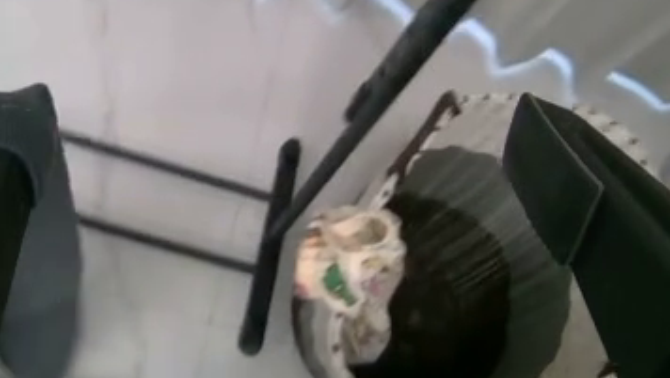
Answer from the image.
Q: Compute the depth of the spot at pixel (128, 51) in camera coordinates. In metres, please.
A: 1.166 m
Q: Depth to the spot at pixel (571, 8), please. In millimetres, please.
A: 1304 mm
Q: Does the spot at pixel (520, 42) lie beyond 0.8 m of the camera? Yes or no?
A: yes
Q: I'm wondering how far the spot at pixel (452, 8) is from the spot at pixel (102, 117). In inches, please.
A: 31.2 in
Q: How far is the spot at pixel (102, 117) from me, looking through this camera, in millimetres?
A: 1100 mm
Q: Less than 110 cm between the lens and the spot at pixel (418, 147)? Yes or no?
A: yes
